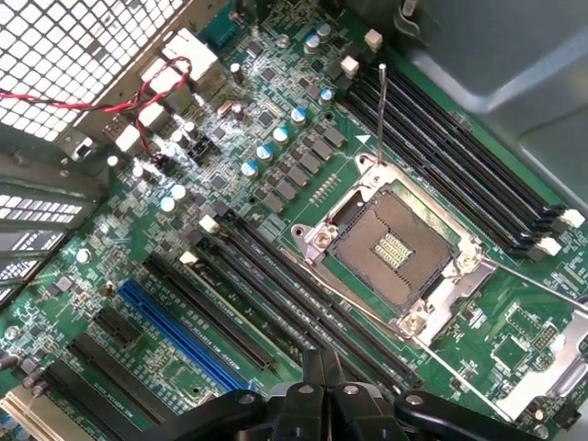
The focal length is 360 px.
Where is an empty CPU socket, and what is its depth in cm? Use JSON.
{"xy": [397, 246], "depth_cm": 21.1}
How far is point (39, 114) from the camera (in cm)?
15.4
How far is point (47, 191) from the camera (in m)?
0.161
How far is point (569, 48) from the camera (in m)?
0.142
